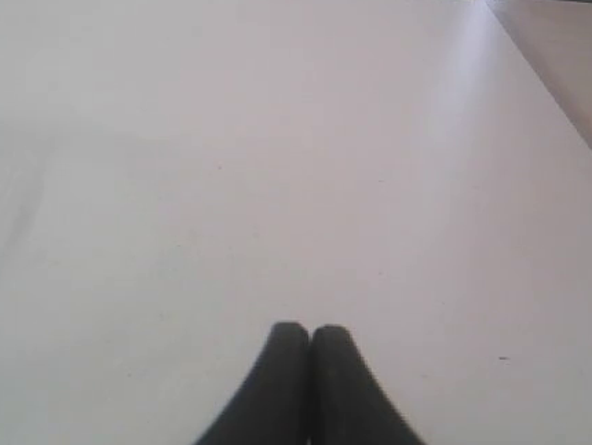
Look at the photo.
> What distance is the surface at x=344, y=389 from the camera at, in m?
about 0.09 m
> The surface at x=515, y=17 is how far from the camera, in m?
about 0.68 m
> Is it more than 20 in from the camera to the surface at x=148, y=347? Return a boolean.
false
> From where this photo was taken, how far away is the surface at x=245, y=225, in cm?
about 40 cm
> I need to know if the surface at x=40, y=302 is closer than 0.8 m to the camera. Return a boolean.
true
